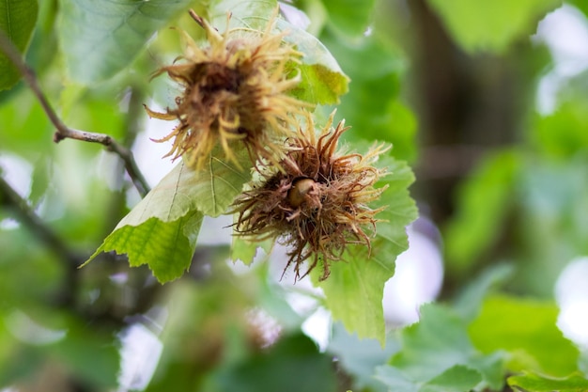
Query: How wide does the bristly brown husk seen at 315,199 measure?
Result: 5.9 centimetres
